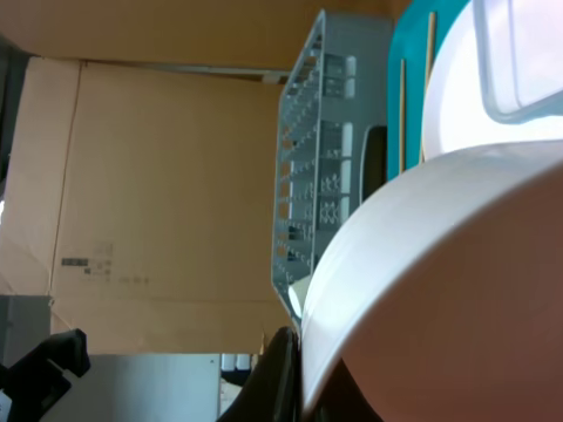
(1) Which one is closer up, the point at (129, 380) or the point at (106, 307)? Answer in a sentence.
Solution: Of the point at (129, 380) and the point at (106, 307), the lower depth value goes to the point at (106, 307).
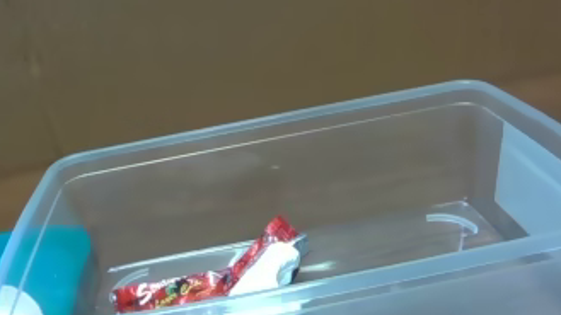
(2) Which one is closer up, the point at (401, 242) or the point at (237, 108)? Answer in a sentence.
Solution: Of the point at (401, 242) and the point at (237, 108), the lower depth value goes to the point at (401, 242).
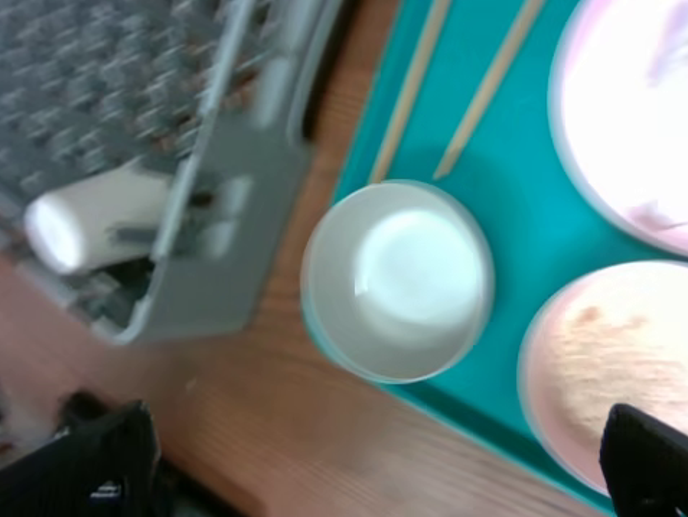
(3) Which one is closer up, the point at (159, 428) or the point at (362, 39)? Answer in a sentence.
Solution: Of the point at (159, 428) and the point at (362, 39), the lower depth value goes to the point at (362, 39).
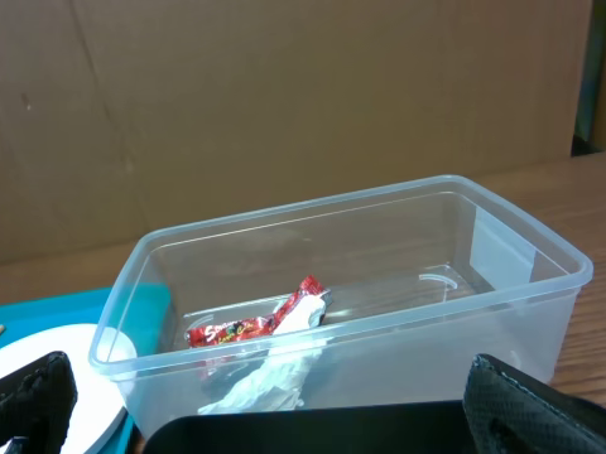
(4) Which one is closer up, the point at (11, 91) or the point at (330, 315)? Answer in a sentence.
Solution: Of the point at (11, 91) and the point at (330, 315), the lower depth value goes to the point at (330, 315).
